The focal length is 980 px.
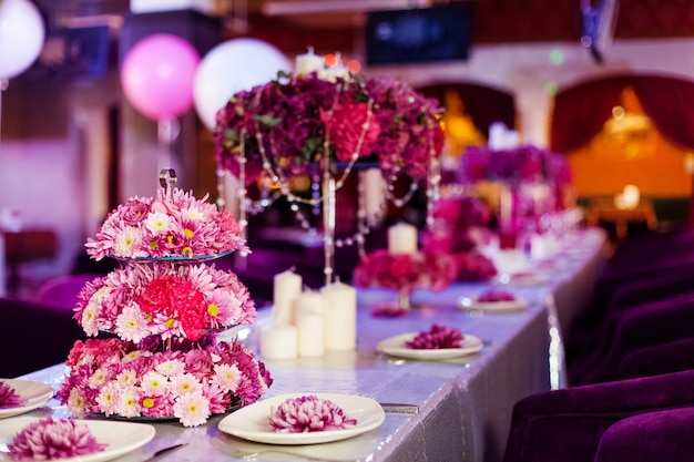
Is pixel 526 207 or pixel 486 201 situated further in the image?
pixel 486 201

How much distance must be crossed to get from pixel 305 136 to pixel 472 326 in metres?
0.97

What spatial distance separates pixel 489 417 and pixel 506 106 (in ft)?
33.9

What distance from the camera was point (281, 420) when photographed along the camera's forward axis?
170 centimetres

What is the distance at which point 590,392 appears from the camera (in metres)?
2.18

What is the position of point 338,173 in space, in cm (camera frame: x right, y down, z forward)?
(-3, -19, 317)

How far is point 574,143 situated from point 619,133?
4977 mm

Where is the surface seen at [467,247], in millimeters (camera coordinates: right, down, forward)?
(642, 89, 5238)

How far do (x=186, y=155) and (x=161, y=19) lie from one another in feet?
4.06

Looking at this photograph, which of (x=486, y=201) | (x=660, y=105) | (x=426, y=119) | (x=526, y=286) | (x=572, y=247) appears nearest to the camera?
(x=426, y=119)

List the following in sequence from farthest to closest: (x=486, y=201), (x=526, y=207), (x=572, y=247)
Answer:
(x=486, y=201)
(x=572, y=247)
(x=526, y=207)

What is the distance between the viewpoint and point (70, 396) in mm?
1862

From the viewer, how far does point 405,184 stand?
520 inches

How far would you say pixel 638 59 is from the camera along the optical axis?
12.0 m

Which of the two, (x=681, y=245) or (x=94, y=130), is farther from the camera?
(x=94, y=130)

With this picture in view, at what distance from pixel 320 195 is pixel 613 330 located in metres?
1.63

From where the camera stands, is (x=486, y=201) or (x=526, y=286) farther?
(x=486, y=201)

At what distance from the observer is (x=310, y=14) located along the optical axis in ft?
41.7

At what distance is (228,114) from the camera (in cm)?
300

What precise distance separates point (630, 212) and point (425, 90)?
4718 mm

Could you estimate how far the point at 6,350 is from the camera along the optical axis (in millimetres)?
3096

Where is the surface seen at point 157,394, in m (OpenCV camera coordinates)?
(-0.34, 0.30, 1.78)

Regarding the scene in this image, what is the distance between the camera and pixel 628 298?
15.3 ft
